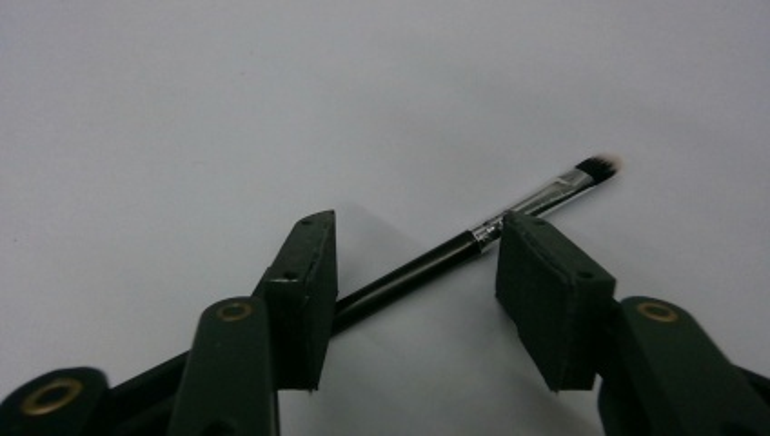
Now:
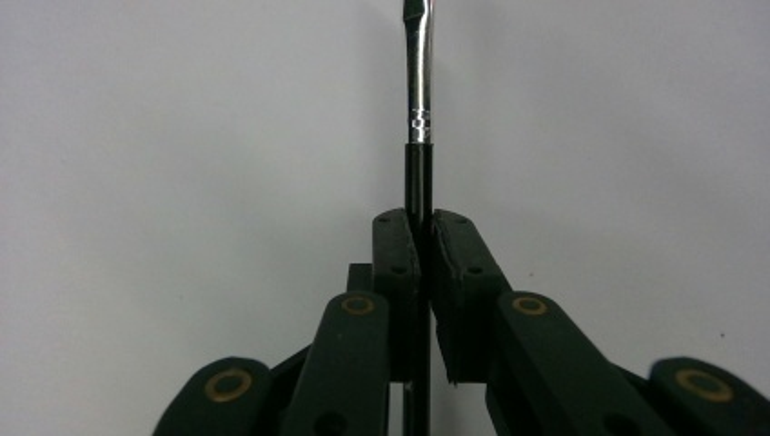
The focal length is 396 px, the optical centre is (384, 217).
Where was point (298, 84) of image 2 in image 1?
[277, 133]
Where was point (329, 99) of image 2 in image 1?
[310, 143]
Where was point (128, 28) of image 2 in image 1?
[98, 101]
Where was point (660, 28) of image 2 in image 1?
[622, 53]
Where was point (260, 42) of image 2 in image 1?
[236, 100]
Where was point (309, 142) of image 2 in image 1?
[291, 187]
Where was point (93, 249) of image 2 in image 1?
[23, 337]
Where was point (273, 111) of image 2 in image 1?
[250, 161]
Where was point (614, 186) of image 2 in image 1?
[628, 193]
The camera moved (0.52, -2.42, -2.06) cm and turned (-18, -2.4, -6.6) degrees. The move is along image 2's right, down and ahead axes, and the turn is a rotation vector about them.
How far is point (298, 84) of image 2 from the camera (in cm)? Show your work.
Same point in image 1: (277, 133)
Lens distortion: small
With the camera's turn undone = (277, 133) rotated by (18, 2.4, 6.6) degrees = (301, -22)
Parallax in y = -22 − 84 = -106 px
Pixels from centre = -22 − 217 = -239 px
Depth = (focal length × move down − pixels from centre × move ahead) ÷ parallax = (396 × (-2.42) − (-239) × (-2.06)) ÷ (-106) = (-958.32 − 492.34) ÷ (-106) = -1450.66 ÷ (-106) = 13.7 cm
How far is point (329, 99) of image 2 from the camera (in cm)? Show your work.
Same point in image 1: (310, 143)
Lens distortion: small
With the camera's turn undone = (310, 143) rotated by (18, 2.4, 6.6) degrees = (337, -6)
Parallax in y = -6 − 99 = -105 px
Pixels from centre = -6 − 217 = -223 px
Depth = (focal length × move down − pixels from centre × move ahead) ÷ parallax = (396 × (-2.42) − (-223) × (-2.06)) ÷ (-105) = (-958.32 − 459.38) ÷ (-105) = -1417.7 ÷ (-105) = 13.5 cm
